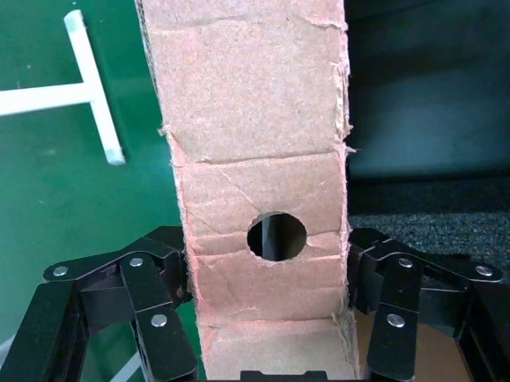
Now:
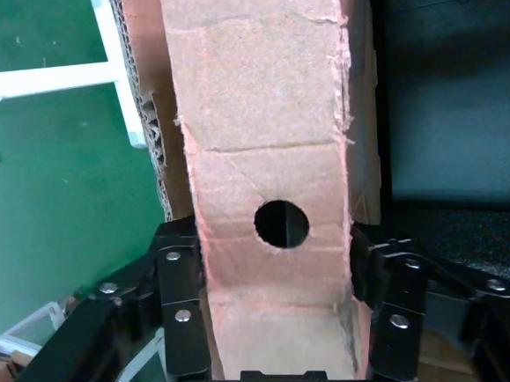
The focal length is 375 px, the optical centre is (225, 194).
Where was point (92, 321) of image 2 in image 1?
on the gripper
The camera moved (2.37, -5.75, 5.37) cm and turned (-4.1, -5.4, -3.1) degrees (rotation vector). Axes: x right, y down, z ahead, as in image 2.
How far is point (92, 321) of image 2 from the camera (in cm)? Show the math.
In image 1: it moves with the camera, so can't triangulate
Depth by eye ≈ 9.4 cm
